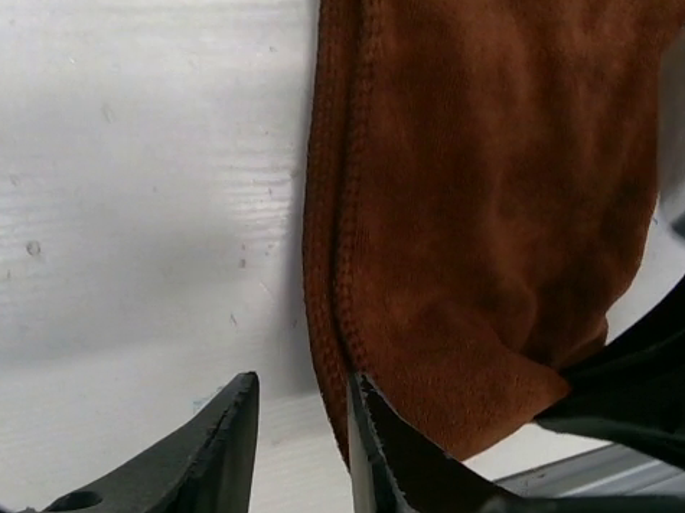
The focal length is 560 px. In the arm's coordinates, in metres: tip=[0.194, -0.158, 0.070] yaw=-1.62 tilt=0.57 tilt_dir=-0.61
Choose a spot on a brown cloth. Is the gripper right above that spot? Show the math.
Brown cloth: at (480, 173)
Spot straight below the gripper: (255, 296)
Offset right in the picture ≈ 0.080 m
Offset up in the picture ≈ 0.043 m
Picture right, in the arm's axes = (cos(yaw), sin(yaw)) = (cos(-1.62), sin(-1.62)) = (-0.049, -0.999)
Picture up, in the arm's axes = (-sin(yaw), cos(yaw)) = (0.999, -0.049)
Move = offset right * picture right + offset up * picture up = 0.080 * (-0.049, -0.999) + 0.043 * (0.999, -0.049) = (0.039, -0.082) m
Target = tip + move = (0.194, -0.158) + (0.039, -0.082) = (0.233, -0.240) m
Distance to move = sqrt(0.039^2 + (-0.082)^2) = 0.091 m
Lined up (within 0.02 m)? 0.091 >= 0.02, so no
